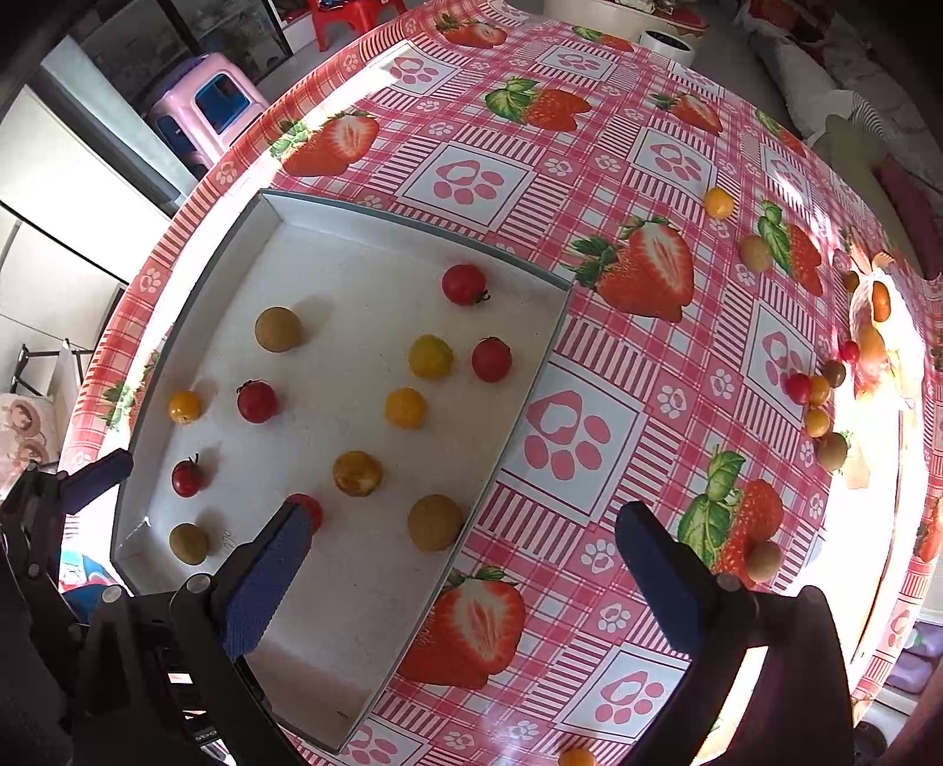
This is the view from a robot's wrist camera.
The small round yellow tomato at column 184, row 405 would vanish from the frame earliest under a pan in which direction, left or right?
right
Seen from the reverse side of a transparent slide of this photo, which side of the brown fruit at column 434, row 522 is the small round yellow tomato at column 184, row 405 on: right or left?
right
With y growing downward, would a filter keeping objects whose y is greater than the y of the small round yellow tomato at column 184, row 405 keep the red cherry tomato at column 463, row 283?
no
